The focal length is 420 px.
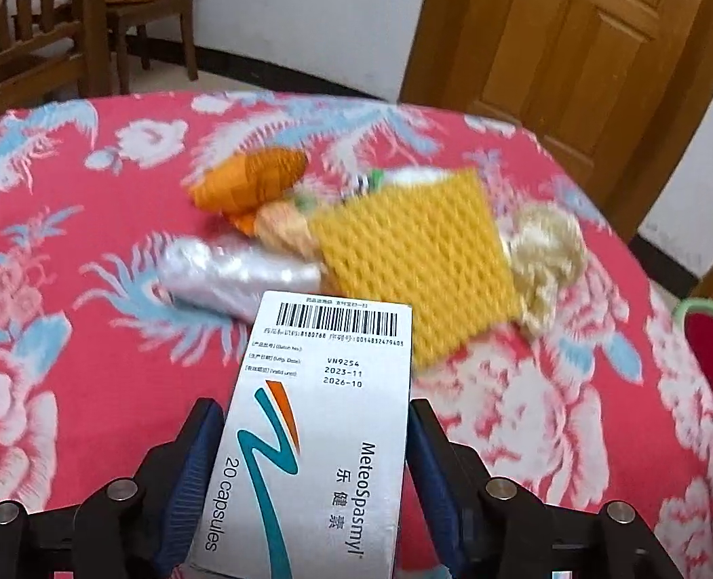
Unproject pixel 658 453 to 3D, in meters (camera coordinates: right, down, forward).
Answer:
(0.180, 0.093, 0.185)

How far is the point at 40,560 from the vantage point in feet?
0.168

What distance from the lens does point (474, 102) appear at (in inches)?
58.82

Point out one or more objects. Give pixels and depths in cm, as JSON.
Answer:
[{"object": "crumpled cream tissue", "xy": [547, 257], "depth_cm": 20.3}, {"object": "red floral table", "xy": [55, 243], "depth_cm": 19.4}, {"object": "silvery plastic wrap", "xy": [231, 274], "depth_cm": 16.8}, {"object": "orange wrapper", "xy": [252, 179], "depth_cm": 19.5}]

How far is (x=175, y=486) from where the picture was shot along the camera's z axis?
7.4 cm

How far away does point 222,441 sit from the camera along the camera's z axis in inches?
4.02

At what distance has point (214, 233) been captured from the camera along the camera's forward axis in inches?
8.81

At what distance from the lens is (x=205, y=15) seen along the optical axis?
1485mm

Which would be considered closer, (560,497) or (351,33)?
(560,497)

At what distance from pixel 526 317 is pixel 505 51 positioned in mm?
1490

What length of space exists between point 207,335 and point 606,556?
17.2 centimetres

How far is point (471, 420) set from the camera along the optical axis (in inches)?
7.06

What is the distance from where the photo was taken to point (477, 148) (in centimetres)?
37.0

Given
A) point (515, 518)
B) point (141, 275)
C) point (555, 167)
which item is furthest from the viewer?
point (555, 167)

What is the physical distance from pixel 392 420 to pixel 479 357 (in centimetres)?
10.9

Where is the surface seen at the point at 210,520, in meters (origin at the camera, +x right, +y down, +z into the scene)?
(-0.035, 0.057, 0.087)

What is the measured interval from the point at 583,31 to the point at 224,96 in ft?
4.619

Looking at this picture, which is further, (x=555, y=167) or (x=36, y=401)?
(x=555, y=167)
